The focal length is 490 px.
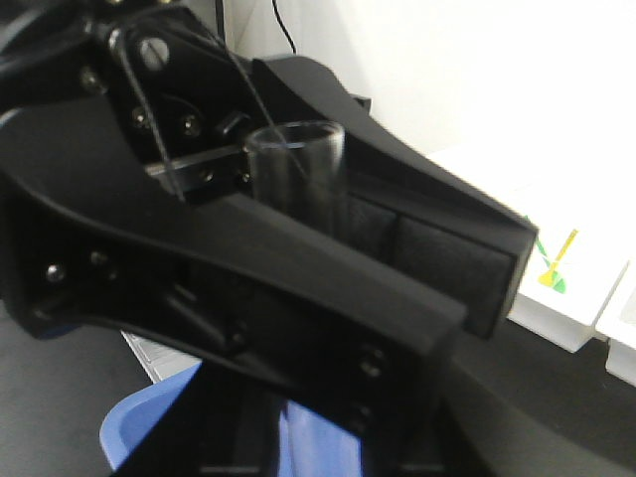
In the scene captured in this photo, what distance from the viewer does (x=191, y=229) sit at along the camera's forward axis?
74 mm

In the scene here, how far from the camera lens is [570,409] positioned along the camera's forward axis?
1.426 feet

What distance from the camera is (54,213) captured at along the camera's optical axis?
75 mm

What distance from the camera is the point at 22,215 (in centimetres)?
7.8

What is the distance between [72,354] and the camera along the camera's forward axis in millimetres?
493

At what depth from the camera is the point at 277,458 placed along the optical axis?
8.3cm

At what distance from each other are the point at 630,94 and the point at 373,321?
66.2 cm

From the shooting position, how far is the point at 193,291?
7.9 cm

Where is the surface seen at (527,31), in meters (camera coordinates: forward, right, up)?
(0.663, 0.285, 0.260)

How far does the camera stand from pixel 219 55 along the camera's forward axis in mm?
116

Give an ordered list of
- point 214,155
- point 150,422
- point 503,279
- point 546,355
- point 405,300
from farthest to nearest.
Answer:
1. point 546,355
2. point 150,422
3. point 214,155
4. point 503,279
5. point 405,300

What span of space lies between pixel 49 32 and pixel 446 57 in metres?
0.757

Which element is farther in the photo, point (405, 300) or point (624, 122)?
point (624, 122)

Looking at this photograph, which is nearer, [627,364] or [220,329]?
[220,329]

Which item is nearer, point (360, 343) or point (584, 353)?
point (360, 343)

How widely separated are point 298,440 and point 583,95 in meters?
0.659

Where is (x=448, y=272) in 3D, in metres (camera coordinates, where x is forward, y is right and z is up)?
(0.095, 0.026, -0.009)

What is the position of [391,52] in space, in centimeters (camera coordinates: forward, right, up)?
(85.4, 13.1, 30.0)

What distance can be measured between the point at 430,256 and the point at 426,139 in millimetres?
782

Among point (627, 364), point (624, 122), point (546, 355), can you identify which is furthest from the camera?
point (624, 122)

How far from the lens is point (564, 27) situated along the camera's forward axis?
62.4 cm

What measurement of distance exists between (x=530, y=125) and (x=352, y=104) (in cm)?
65.8

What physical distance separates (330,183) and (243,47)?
107.5 cm
